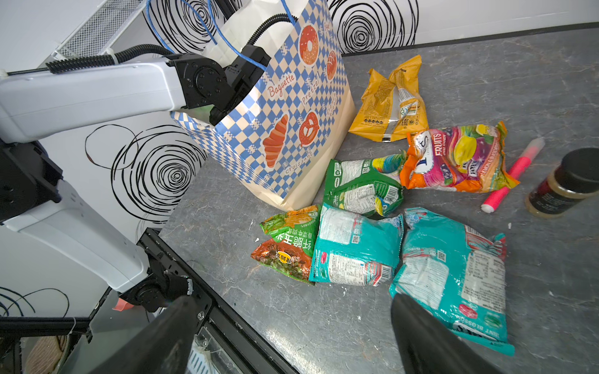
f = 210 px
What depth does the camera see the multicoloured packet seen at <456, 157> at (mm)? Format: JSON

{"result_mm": 338}

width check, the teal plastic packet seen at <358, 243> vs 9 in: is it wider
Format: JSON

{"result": false}

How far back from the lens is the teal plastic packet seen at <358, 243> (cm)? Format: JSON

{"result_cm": 32.3}

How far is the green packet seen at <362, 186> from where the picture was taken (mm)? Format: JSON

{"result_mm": 361}

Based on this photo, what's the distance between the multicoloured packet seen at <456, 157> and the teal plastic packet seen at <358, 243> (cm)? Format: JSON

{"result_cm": 20.6}

